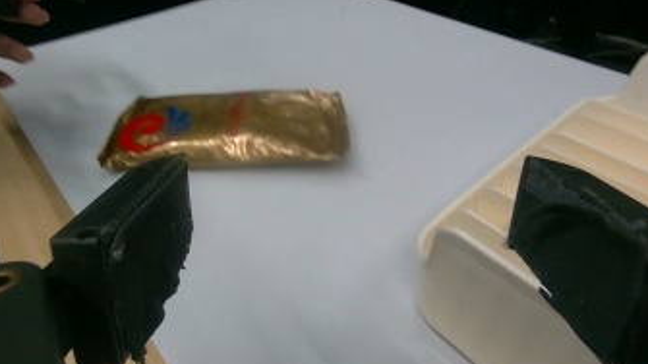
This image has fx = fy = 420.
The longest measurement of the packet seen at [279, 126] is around 196 millimeters.
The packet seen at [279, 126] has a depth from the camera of 340 millimeters.
